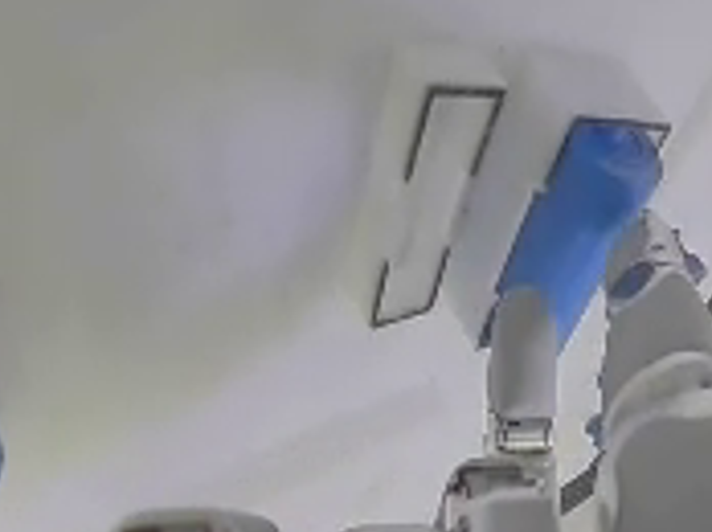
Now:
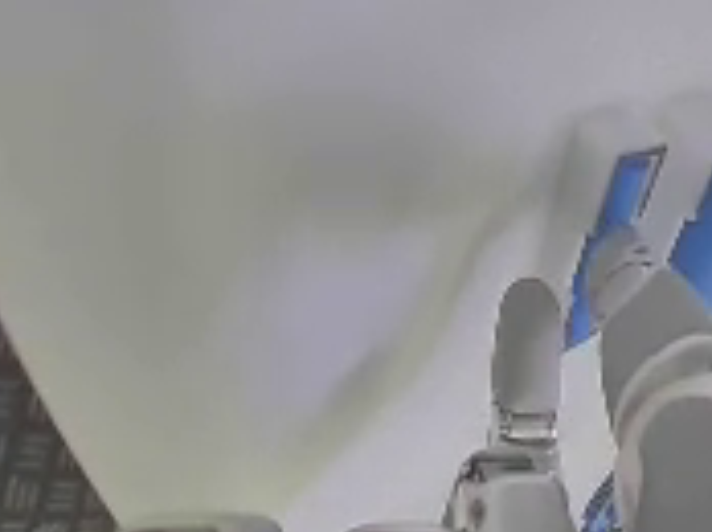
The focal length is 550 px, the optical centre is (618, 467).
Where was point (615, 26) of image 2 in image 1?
out of view
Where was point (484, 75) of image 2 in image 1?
out of view
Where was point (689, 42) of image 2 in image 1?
out of view
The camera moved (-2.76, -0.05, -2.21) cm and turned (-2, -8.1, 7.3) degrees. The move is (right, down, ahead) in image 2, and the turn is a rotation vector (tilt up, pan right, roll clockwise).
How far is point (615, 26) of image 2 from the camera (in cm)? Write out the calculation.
Same point in image 1: out of view, so can't triangulate
Estimated depth ≈ 10.4 cm
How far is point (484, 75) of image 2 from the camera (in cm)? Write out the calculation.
Same point in image 1: out of view, so can't triangulate
Estimated depth ≈ 8.9 cm
